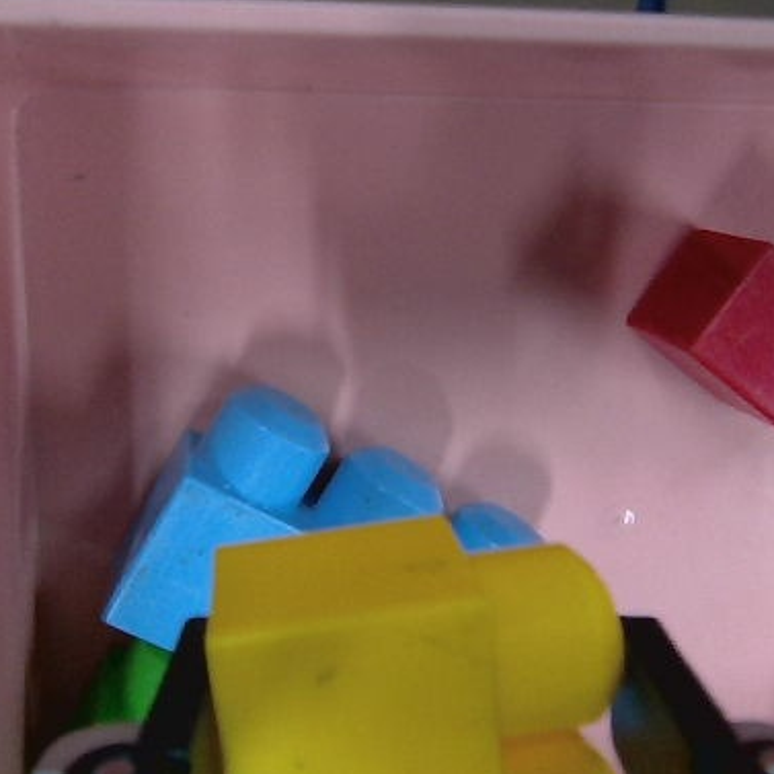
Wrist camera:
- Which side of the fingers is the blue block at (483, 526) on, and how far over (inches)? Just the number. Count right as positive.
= +0.7
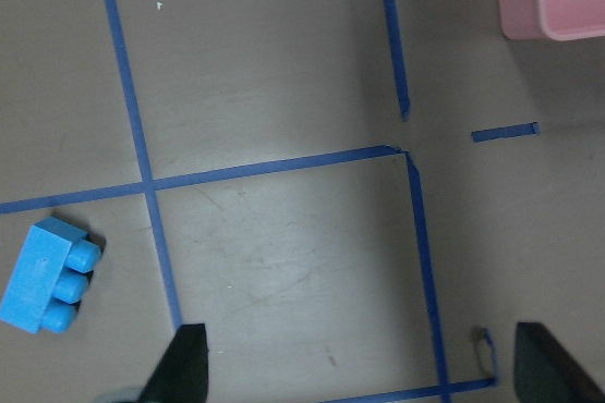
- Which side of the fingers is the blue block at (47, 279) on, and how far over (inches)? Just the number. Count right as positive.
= -10.1
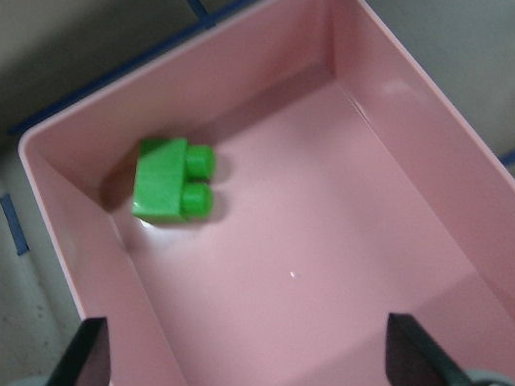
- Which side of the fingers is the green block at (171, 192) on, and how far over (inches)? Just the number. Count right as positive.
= -1.7
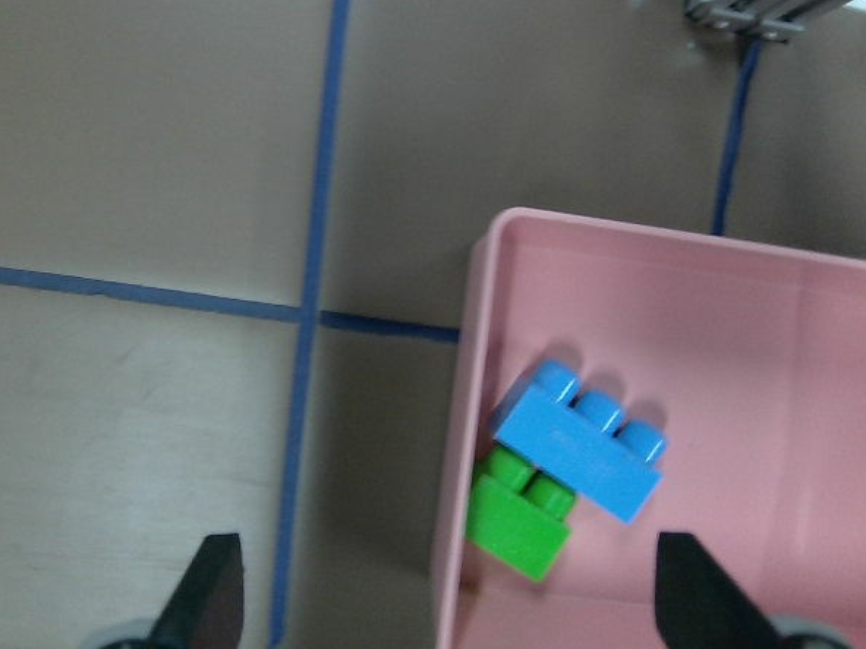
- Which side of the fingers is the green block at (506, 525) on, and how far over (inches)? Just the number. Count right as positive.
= +1.8
